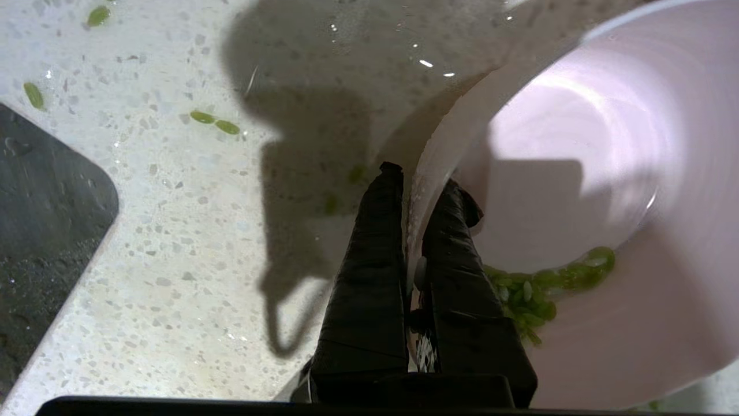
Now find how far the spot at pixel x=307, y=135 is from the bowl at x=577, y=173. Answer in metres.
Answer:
0.109 m
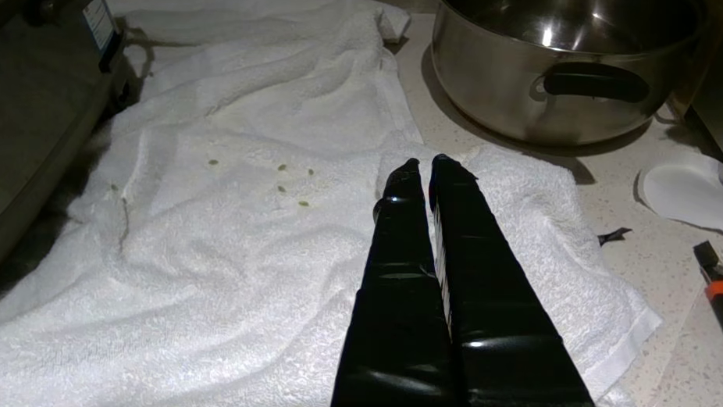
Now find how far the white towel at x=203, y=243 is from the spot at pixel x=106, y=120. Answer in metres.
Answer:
0.173 m
